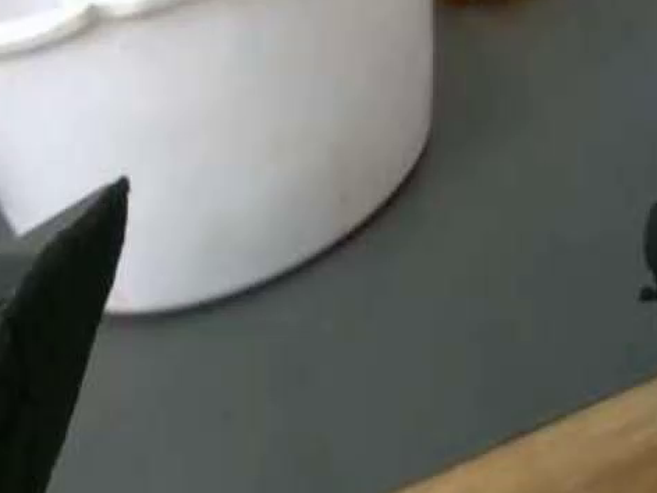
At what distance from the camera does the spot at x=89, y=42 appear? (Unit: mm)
I'd say 189 mm.
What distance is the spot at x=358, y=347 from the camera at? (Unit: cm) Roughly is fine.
21 cm or so.
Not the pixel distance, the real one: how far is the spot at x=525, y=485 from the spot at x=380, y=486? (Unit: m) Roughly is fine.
Somewhere around 0.04 m.
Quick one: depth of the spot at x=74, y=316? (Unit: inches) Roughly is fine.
I'd say 4 in.
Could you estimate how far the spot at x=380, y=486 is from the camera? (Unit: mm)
The spot at x=380, y=486 sits about 172 mm away.
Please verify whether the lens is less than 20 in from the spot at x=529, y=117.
yep
